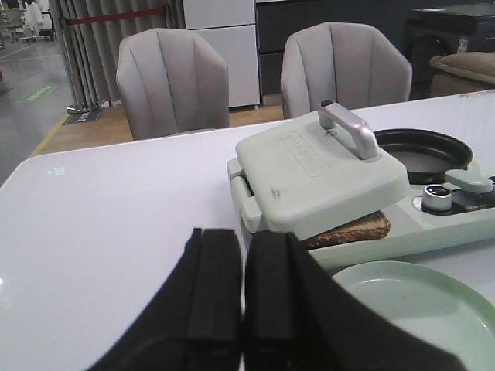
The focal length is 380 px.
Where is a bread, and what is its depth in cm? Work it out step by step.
Pixel: (373, 226)
Edges: (319, 248), (388, 221)
Apparent size = √((388 − 319)² + (248 − 221)²) = 74 px
Actual size ≈ 8.2 cm
Distance = focal length × actual size / apparent size = 380 × 8.2 / 74 = 42.1 cm
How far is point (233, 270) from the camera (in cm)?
9.3
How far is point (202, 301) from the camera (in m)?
0.081
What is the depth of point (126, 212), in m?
0.634
